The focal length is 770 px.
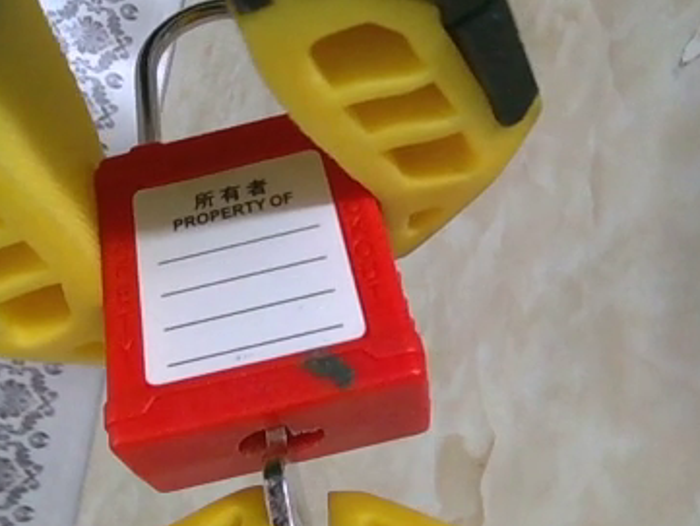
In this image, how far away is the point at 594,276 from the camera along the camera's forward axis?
0.778 feet

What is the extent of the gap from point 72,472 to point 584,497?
50.2cm

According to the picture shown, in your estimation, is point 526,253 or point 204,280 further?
point 526,253

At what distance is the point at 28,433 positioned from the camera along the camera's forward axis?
598 millimetres

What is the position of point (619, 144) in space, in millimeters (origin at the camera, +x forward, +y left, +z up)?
(238, -83, 37)

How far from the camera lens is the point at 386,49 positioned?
0.262 ft

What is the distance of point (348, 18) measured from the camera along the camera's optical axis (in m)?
0.071

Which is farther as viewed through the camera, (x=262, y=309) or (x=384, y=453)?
(x=384, y=453)

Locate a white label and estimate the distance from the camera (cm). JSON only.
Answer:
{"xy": [249, 278], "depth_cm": 9.6}

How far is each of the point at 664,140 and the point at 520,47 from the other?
0.525ft

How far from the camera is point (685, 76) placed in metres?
0.223

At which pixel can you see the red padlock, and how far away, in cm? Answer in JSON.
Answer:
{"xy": [260, 424], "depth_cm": 9.0}

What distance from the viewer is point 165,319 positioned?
0.308ft

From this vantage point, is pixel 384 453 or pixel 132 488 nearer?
pixel 384 453

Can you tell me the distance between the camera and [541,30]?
0.904 feet

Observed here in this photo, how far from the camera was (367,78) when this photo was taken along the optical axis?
0.080 meters

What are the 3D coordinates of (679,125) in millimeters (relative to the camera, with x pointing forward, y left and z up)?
(222, -94, 40)

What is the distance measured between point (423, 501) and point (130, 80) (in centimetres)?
46.8
